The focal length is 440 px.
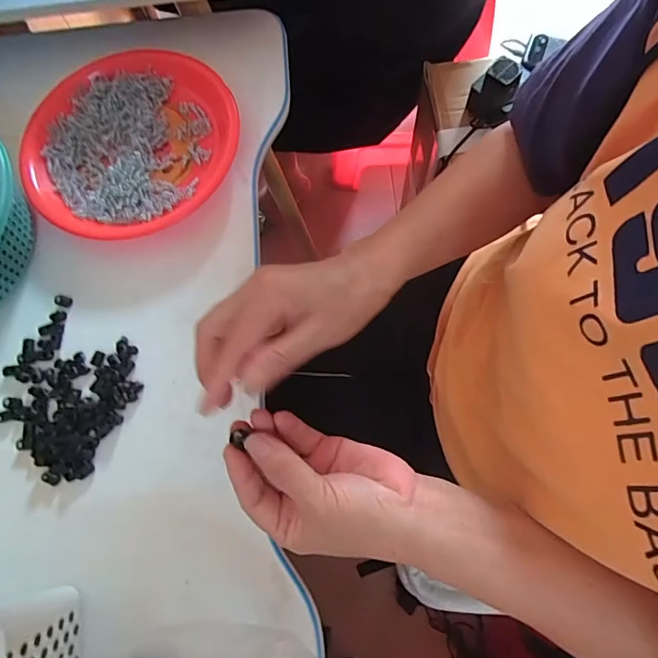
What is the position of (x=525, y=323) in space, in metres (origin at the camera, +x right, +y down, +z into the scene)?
(0.123, -0.004, 0.278)

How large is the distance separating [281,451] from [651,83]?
0.270 metres

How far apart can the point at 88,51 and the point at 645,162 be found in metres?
0.650

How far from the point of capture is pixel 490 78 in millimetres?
650

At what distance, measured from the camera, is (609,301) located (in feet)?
0.700

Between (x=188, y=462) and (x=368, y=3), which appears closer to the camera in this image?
(x=188, y=462)

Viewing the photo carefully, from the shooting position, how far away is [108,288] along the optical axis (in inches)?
18.26

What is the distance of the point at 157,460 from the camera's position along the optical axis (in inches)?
16.05

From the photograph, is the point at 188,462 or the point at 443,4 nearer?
the point at 188,462

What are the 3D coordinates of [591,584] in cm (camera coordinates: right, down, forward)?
(15.6, 15.2, 26.5)

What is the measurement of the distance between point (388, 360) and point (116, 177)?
374 millimetres

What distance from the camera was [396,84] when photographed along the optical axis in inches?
32.25

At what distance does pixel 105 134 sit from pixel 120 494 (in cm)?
38.3

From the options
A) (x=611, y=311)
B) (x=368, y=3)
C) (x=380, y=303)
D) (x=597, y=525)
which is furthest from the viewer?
(x=368, y=3)

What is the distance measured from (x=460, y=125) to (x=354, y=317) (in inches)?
21.83

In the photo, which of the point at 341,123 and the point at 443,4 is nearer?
the point at 443,4

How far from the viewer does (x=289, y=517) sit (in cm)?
28.1

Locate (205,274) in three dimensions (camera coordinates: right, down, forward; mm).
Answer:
(-127, -56, 457)

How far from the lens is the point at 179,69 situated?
498 mm

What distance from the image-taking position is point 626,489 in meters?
0.215

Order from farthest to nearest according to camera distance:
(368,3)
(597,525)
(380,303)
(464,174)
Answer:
(368,3)
(464,174)
(380,303)
(597,525)

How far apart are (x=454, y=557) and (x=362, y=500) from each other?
65mm

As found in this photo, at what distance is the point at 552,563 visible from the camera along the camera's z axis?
0.888 ft
